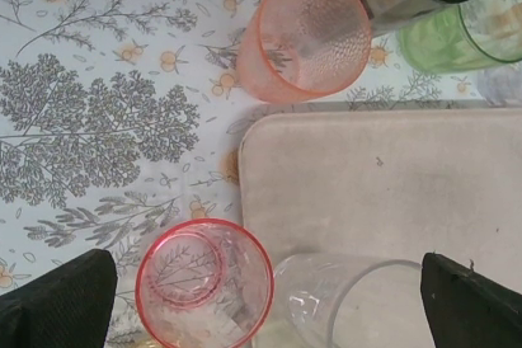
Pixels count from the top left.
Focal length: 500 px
<question>Looking at the image, how far left or right of the fingertips is the tray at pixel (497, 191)?</question>
<answer>right by 0.218 metres</answer>
<question>How deep is the tray relative to the fingertips, in the gripper's pointing direction?</question>
<answer>0.228 metres</answer>
